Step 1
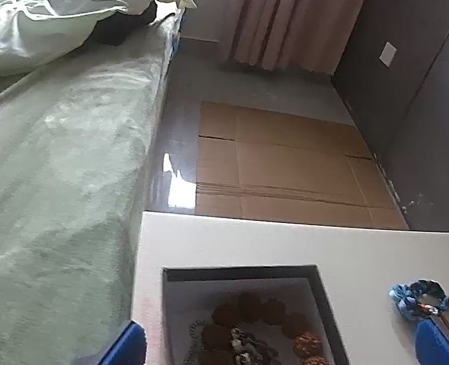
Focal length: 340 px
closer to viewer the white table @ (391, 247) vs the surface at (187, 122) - the white table @ (391, 247)
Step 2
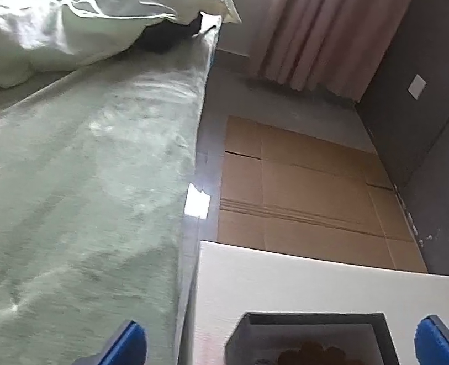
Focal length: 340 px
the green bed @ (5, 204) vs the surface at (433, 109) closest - the green bed @ (5, 204)
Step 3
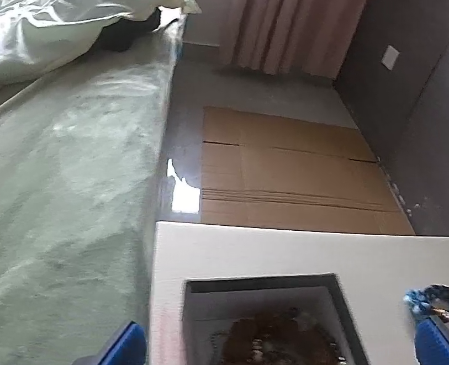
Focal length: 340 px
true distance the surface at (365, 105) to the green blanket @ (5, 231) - 1468 millimetres
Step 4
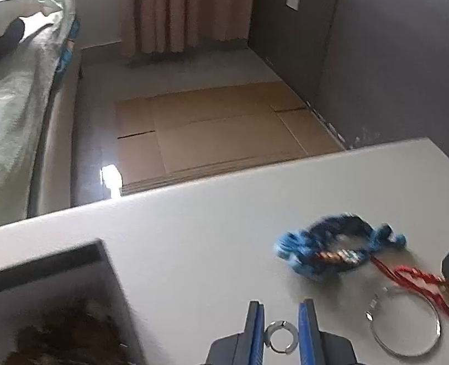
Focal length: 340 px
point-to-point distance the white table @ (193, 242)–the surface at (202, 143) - 863 millimetres
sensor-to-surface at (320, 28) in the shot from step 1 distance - 1467 millimetres
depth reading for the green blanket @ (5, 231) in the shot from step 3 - 273 millimetres
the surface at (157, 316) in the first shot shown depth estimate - 237 millimetres
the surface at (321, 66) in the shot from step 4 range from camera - 1102 millimetres
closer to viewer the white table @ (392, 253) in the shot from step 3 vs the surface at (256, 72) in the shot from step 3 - the white table @ (392, 253) in the shot from step 3
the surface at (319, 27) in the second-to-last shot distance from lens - 1479 millimetres
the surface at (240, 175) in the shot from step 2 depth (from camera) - 1109 millimetres
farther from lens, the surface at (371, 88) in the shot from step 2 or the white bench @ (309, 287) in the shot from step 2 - the surface at (371, 88) in the shot from step 2
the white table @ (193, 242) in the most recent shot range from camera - 226 millimetres
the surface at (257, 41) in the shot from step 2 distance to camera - 1493 millimetres
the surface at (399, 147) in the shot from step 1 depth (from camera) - 1109 millimetres
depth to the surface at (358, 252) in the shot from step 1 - 316 millimetres
